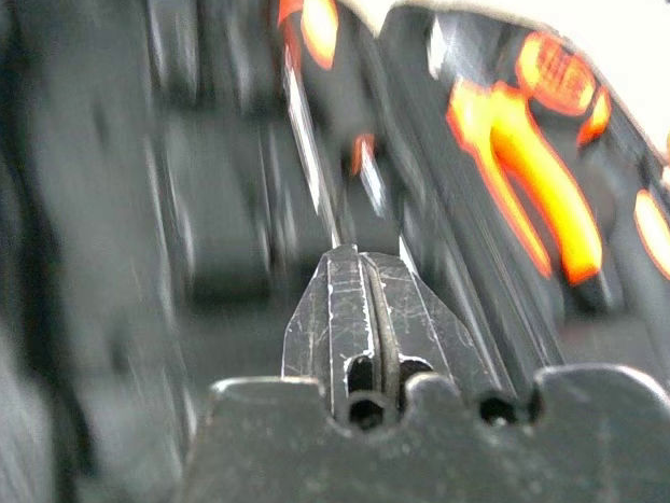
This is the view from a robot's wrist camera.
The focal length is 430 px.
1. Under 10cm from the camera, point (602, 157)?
no
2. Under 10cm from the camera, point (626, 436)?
yes
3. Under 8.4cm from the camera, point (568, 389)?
yes
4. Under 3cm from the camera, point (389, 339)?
no
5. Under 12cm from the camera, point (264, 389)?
yes
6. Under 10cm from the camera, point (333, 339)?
yes
